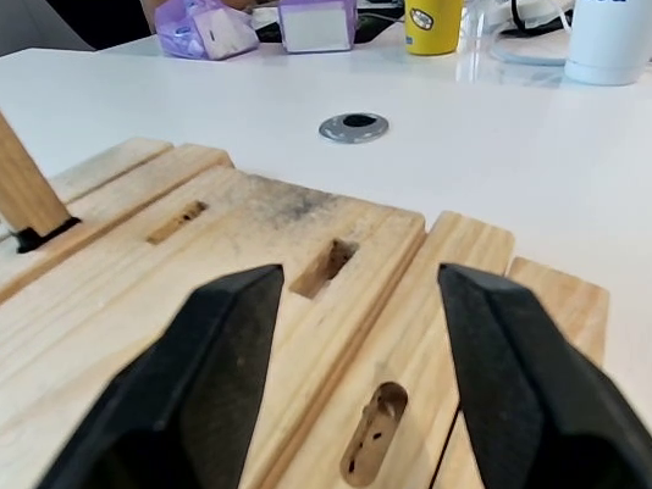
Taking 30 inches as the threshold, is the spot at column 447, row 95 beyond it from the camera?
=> No.
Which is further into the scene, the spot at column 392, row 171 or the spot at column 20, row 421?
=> The spot at column 392, row 171.
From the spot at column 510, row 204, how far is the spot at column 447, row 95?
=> 7.7 inches.
